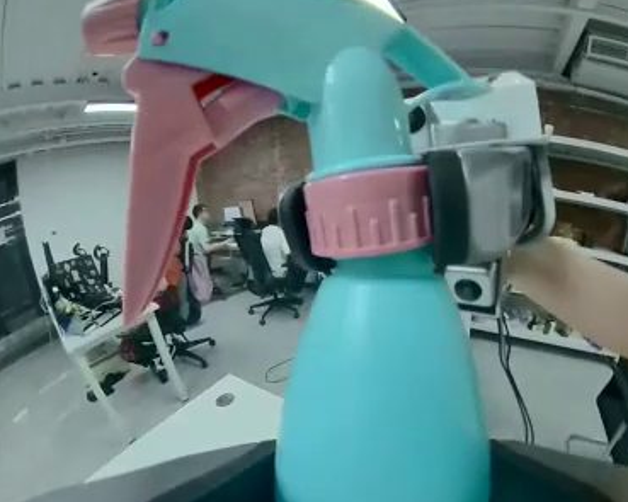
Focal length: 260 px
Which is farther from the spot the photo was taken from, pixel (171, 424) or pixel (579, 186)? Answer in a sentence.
The more distant is pixel (579, 186).
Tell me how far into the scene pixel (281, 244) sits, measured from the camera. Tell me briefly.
Approximately 9.8 ft.
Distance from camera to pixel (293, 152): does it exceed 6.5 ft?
yes
